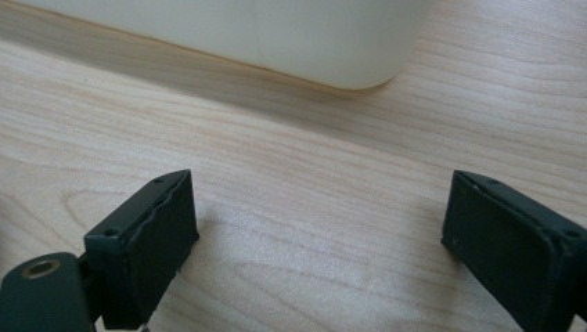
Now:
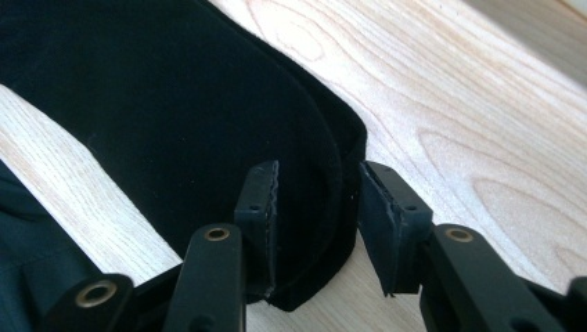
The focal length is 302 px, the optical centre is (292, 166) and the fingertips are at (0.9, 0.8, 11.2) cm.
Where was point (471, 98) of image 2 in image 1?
[121, 146]
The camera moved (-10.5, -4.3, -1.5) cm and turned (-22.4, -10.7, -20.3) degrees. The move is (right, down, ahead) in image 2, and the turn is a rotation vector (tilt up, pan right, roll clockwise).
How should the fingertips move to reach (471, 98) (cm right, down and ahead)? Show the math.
Same point in image 1: (121, 146)
Lens distortion: small
Without the rotation = (121, 146) rotated by (22.4, 10.7, 20.3) degrees = (210, -28)
Parallax in x = 210 - 471 = -261 px
Pixels from centre = 210 - 292 = -82 px
Depth = (focal length * move right - pixels from centre * move ahead) / parallax = (302 * (-10.5) - (-82) * (-1.5)) / (-261) = (-3171 - 123) / (-261) = -3294 / (-261) = 12.6 cm
Right of the camera = (x - centre x) * depth / focal length = (471 - 292) * 12.6 / 302 = 7.5 cm
Down from the camera = (y - centre y) * depth / focal length = (98 - 166) * 12.6 / 302 = -2.8 cm
From the fingertips = (right, down, depth) - fingertips = (7.5, -2.8, 12.6) - (0.9, 0.8, 11.2) = (6.6, -3.6, 1.4) cm
Between the fingers? no
